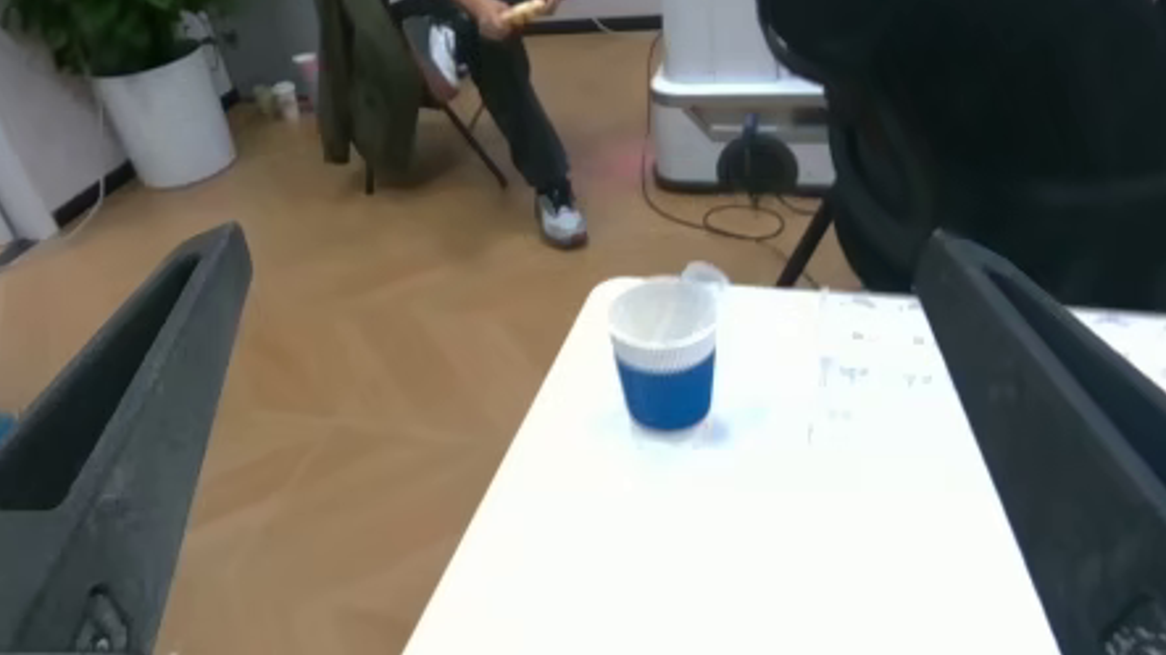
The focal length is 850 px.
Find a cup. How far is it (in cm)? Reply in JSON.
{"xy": [667, 309], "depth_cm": 59.0}
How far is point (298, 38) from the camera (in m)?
3.334
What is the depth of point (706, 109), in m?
2.182
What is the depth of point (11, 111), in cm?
260.5
